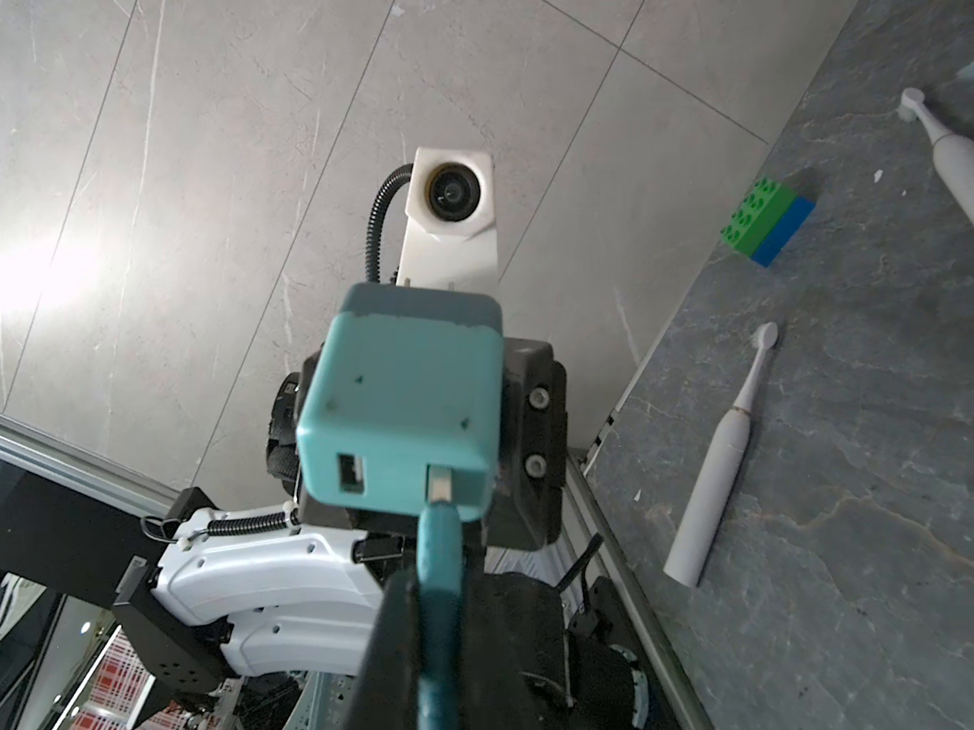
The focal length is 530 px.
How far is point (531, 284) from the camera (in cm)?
66.4
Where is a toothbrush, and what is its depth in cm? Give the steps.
Location: (731, 436)
Edge pixels: (677, 581), (775, 323)
Apparent span = √((775 - 677)² + (581 - 323)²) = 276 px
Actual span ≈ 21.1 cm
Depth = focal length · actual span / apparent span = 530 · 21.1 / 276 = 40.5 cm
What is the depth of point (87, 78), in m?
0.59
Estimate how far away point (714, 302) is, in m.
0.54
